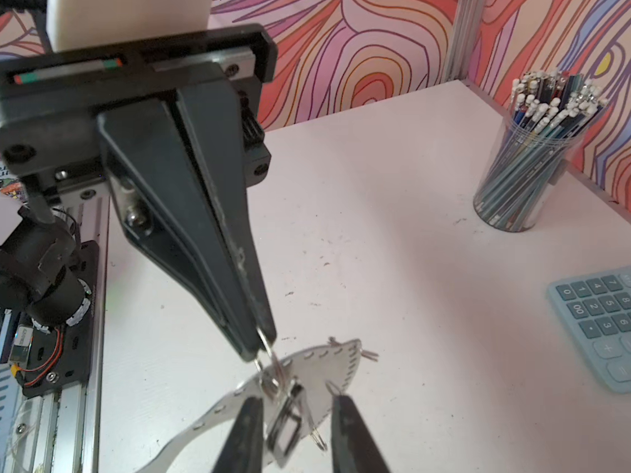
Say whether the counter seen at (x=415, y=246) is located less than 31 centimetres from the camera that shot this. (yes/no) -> no
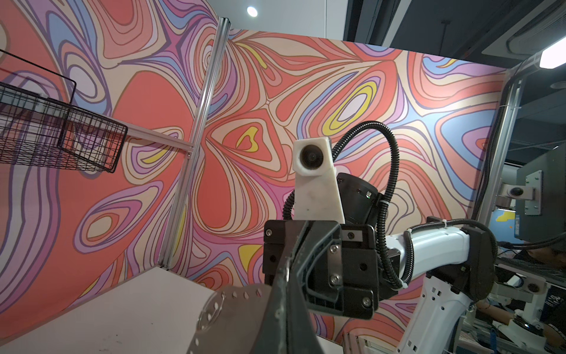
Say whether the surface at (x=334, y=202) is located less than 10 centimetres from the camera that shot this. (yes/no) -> no
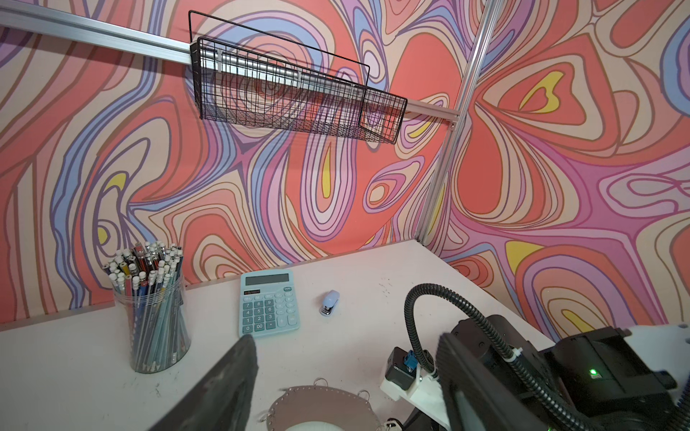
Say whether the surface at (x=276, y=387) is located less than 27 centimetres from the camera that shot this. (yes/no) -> no
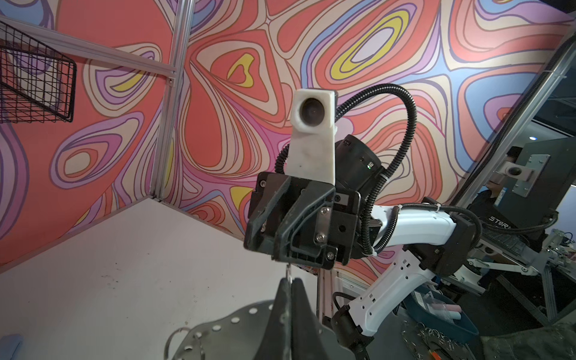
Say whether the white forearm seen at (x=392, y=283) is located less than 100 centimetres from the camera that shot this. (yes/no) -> yes
